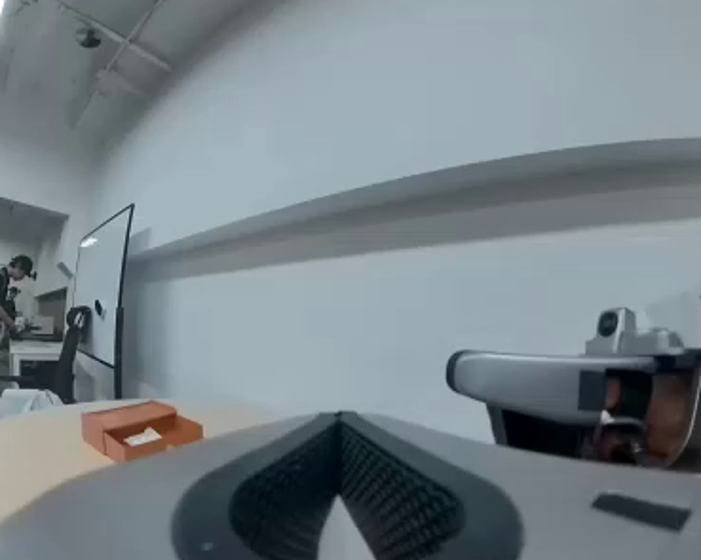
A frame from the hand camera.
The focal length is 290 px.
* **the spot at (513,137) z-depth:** 63.5 cm.
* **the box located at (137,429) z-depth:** 62.3 cm.
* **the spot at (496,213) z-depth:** 77.0 cm.
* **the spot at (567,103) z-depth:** 57.6 cm.
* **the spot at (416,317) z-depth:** 84.5 cm.
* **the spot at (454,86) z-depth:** 72.8 cm.
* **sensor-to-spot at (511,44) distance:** 65.6 cm.
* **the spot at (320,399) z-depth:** 95.8 cm.
